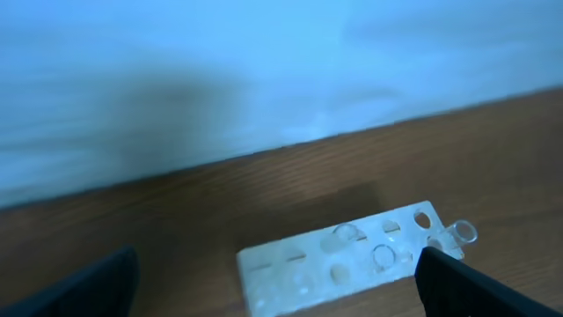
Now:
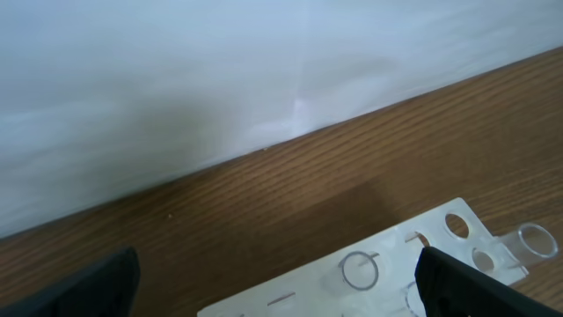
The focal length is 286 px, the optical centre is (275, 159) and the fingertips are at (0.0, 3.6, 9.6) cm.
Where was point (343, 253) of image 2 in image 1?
[337, 225]
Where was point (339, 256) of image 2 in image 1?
[334, 227]
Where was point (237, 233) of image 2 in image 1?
[261, 209]
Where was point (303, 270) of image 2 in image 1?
[310, 235]
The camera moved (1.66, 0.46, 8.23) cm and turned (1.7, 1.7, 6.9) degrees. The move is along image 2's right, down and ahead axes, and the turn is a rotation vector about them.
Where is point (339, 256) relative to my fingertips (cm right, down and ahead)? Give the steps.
In image 1: (334, 227)
Lens distortion: small
Corrected for the turn = (334, 227) rotated by (-1.7, -1.7, -6.9) degrees = (334, 228)
Disparity in y = 228 - 256 = -28 px
Pixels from centre = 228 - 159 = 69 px
Depth = (focal length * move down - pixels from centre * move ahead) / disparity = (286 * 0.46 - 69 * 8.23) / (-28) = (131.56 - 567.87) / (-28) = -436.31 / (-28) = 15.6 cm
Right of the camera = (x - centre x) * depth / focal length = (339 - 275) * 15.6 / 286 = 3.5 cm
Down from the camera = (y - centre y) * depth / focal length = (256 - 159) * 15.6 / 286 = 5.3 cm
Offset = (right, down, depth) - fingertips = (3.5, 5.3, 15.6) - (0.0, 3.6, 9.6) = (3.5, 1.7, 6.0) cm
If I closed now, would that point be between the fingertips? no
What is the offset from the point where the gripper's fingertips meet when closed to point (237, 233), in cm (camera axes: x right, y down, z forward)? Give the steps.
In image 1: (261, 209)
Lens distortion: small
Corrected for the turn = (261, 209) rotated by (-1.7, -1.7, -6.9) degrees = (259, 220)
Disparity in x = 259 - 237 = 22 px
Pixels from centre = 259 - 275 = -16 px
Depth = (focal length * move right - pixels from centre * move ahead) / disparity = (286 * 1.66 - (-16) * 8.23) / 22 = (474.76 - (-131.68)) / 22 = 606.44 / 22 = 27.6 cm
Right of the camera = (x - centre x) * depth / focal length = (237 - 275) * 27.6 / 286 = -3.7 cm
Down from the camera = (y - centre y) * depth / focal length = (233 - 159) * 27.6 / 286 = 7.1 cm
Offset = (right, down, depth) - fingertips = (-3.7, 7.1, 27.6) - (0.0, 3.6, 9.6) = (-3.7, 3.5, 18.0) cm
If I closed now, would that point be between the fingertips? no
